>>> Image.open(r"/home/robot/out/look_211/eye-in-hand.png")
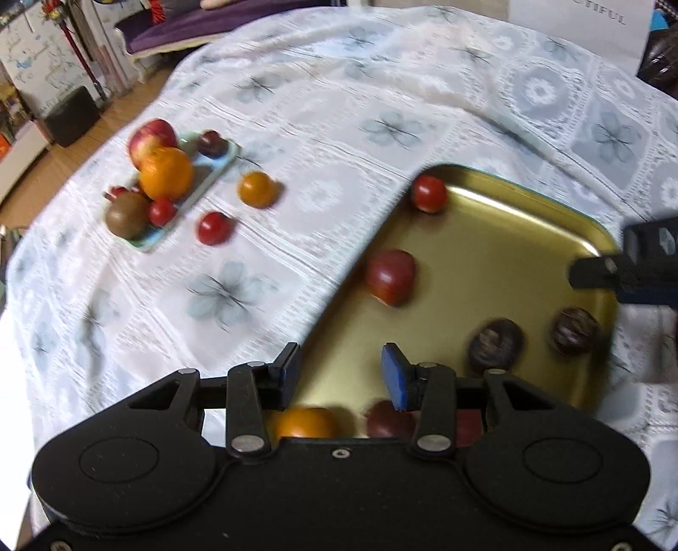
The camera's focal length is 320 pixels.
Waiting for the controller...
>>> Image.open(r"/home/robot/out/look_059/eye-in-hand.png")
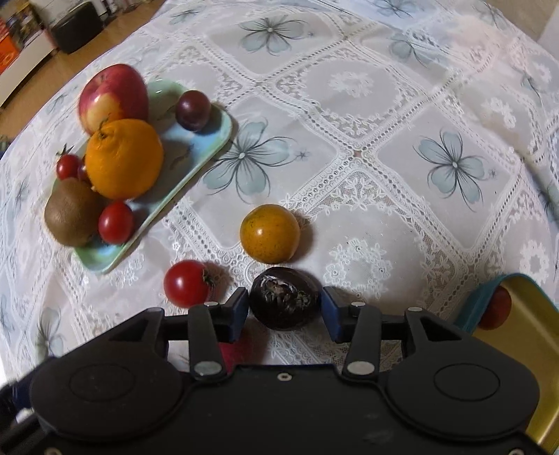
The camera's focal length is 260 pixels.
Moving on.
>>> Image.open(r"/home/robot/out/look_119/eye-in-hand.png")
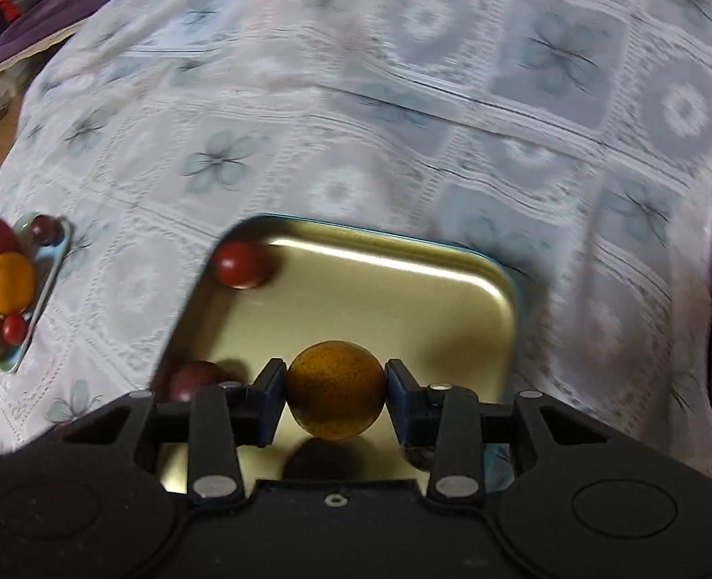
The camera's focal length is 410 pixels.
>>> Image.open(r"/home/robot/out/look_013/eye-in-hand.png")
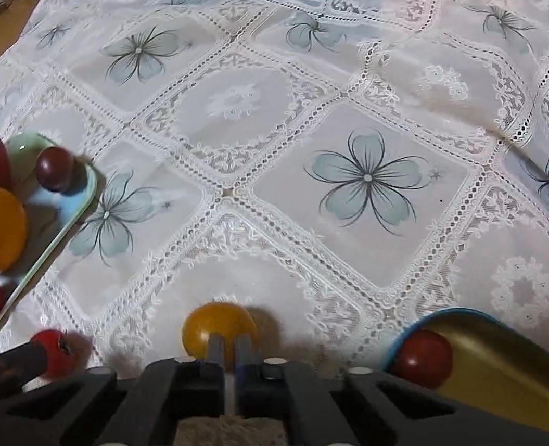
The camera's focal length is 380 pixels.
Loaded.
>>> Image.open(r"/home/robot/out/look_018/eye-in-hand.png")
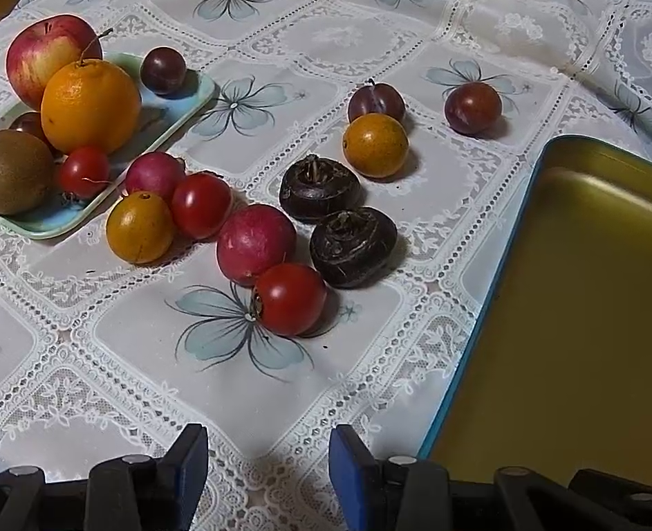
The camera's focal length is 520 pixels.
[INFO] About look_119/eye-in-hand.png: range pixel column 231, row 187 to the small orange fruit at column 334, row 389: 25.9 cm
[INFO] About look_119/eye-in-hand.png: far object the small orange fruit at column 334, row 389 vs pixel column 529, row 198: pixel column 529, row 198
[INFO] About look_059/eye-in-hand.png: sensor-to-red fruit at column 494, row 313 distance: 12.9 cm
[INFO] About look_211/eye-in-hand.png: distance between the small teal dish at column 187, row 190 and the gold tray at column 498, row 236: 35.7 cm
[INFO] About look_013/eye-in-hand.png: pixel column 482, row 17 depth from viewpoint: 27.2 cm
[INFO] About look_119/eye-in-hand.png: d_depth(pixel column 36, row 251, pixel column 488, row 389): 16.7 cm
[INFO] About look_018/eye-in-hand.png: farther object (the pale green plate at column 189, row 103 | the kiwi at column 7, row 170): the pale green plate
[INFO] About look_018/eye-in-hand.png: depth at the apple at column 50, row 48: 30.4 cm
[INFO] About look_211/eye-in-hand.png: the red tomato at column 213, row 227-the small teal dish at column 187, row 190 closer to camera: the red tomato
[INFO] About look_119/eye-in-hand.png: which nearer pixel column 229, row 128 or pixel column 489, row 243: pixel column 489, row 243
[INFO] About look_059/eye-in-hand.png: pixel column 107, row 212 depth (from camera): 16.8 cm
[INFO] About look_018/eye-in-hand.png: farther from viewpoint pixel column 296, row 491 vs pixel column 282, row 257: pixel column 282, row 257
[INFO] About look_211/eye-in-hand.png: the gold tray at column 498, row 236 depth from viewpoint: 26.2 cm
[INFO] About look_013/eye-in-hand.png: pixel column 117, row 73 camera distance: 33.6 cm
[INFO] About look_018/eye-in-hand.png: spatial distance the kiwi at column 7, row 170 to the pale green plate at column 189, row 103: 15.1 cm
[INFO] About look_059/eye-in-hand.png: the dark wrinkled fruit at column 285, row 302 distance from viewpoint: 12.9 cm
